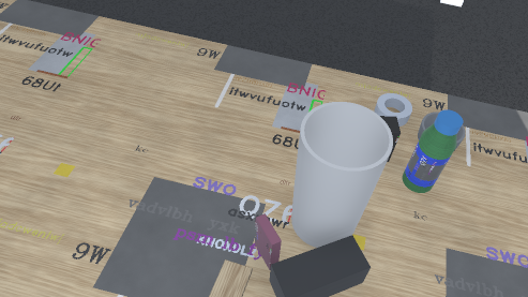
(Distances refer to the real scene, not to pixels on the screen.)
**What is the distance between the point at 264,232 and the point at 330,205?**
7.8 cm

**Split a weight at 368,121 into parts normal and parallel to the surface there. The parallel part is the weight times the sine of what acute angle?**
89°

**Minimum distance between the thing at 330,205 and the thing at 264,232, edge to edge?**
3.8 cm

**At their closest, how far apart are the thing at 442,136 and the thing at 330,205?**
8.8 cm

